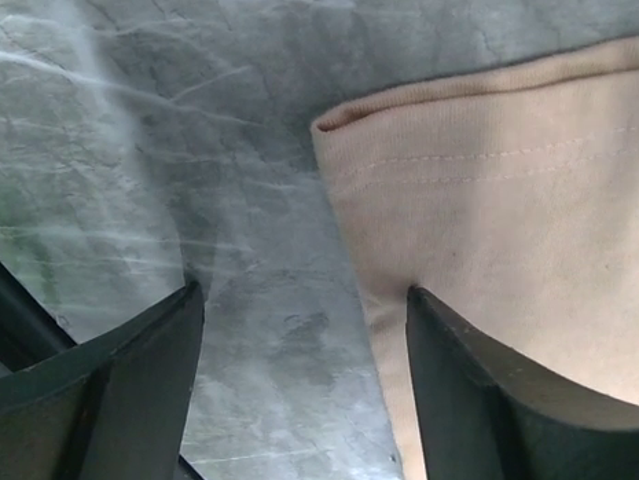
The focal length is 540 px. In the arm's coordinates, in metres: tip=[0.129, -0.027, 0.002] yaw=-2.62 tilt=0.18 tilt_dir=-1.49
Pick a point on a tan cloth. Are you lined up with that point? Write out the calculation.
Tan cloth: at (576, 197)
Going straight down, the gripper lands at: (303, 291)
Error right in the picture ~ 0.067 m
Error up in the picture ~ 0.033 m
Picture right, in the arm's axes = (cos(yaw), sin(yaw)) = (cos(-2.62), sin(-2.62)) = (-0.867, -0.498)
Picture up, in the arm's axes = (-sin(yaw), cos(yaw)) = (0.498, -0.867)
Move = error right * picture right + error up * picture up = 0.067 * (-0.867, -0.498) + 0.033 * (0.498, -0.867) = (-0.042, -0.062) m
Target = tip + move = (0.129, -0.027) + (-0.042, -0.062) = (0.087, -0.089) m
Distance to move = sqrt((-0.042)**2 + (-0.062)**2) = 0.075 m
Lined up (within 0.02 m)? 0.075 >= 0.02, so no
